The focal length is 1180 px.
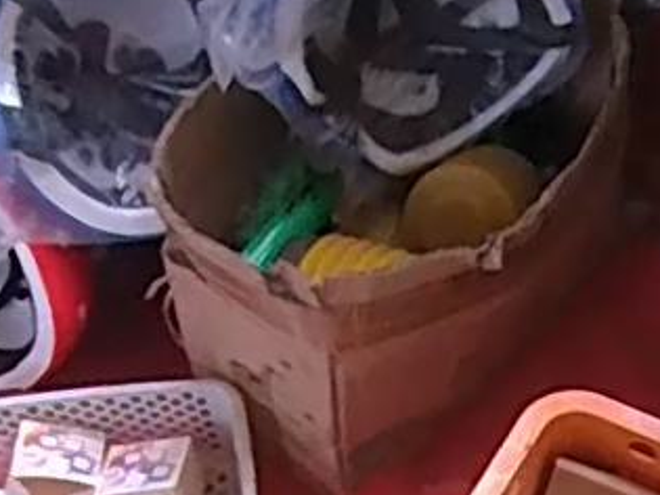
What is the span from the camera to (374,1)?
3.078 feet

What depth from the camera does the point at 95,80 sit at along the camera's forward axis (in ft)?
3.211

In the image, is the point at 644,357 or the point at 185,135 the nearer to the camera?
the point at 185,135

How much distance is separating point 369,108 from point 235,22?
0.554 feet

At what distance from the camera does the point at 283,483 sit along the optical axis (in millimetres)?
938

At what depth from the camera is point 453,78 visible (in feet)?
3.081

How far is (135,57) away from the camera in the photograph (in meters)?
1.045

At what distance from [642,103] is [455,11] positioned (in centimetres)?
16.9

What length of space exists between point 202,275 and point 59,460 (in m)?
0.194

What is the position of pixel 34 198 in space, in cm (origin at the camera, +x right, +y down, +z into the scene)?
(-22.1, -3.6, 91.8)

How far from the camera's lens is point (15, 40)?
36.40 inches

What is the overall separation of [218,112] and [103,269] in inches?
9.17

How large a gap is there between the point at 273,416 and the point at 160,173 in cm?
21.4

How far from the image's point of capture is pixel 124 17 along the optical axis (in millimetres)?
1023

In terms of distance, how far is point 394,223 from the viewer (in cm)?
94.0

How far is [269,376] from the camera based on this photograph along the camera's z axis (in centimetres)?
88.3

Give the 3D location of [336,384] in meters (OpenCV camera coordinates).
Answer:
(0.005, 0.097, 0.828)

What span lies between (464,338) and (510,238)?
0.341ft

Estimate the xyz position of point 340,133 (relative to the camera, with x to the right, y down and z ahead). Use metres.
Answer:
(0.009, -0.085, 0.898)
